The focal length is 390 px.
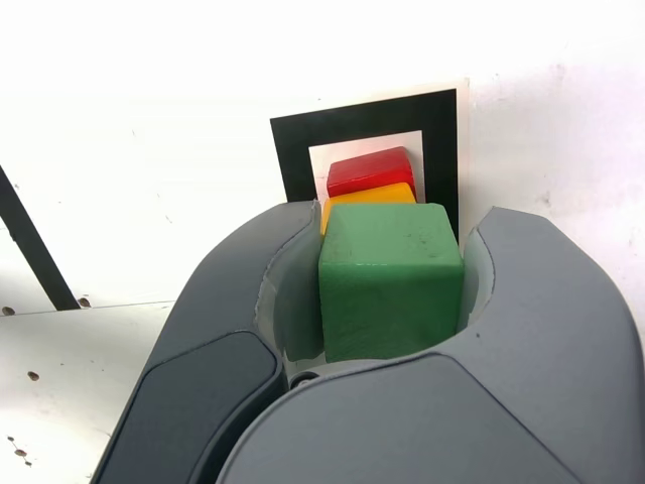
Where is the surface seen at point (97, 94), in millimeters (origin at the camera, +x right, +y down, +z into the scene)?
(-121, -81, 213)

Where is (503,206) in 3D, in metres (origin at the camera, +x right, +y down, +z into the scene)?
(0.105, -0.021, 0.223)

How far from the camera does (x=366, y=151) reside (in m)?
0.215

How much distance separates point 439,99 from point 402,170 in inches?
2.05

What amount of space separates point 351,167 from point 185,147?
96mm

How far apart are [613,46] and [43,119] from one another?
29.8cm

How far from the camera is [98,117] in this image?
0.718ft

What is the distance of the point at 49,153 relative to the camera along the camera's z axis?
0.231 meters

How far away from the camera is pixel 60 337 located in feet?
0.986

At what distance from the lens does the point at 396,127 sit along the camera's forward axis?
0.682 ft

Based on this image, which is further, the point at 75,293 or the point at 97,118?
the point at 75,293

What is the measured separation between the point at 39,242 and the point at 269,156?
171mm

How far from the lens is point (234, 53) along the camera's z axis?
198mm

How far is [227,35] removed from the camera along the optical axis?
19.4cm

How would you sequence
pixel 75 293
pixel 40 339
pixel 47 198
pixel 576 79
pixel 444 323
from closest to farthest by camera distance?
pixel 444 323 → pixel 576 79 → pixel 47 198 → pixel 75 293 → pixel 40 339

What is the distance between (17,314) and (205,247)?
167 mm

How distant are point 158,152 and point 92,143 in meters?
0.040

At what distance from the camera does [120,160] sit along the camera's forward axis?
0.753 feet

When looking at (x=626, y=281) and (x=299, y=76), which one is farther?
(x=626, y=281)

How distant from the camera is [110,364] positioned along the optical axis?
1.016 feet

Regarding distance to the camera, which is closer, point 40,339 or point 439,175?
point 439,175

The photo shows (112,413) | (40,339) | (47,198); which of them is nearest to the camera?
(47,198)

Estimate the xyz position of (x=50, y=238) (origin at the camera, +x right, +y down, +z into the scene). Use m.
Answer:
(-0.178, -0.003, 0.259)
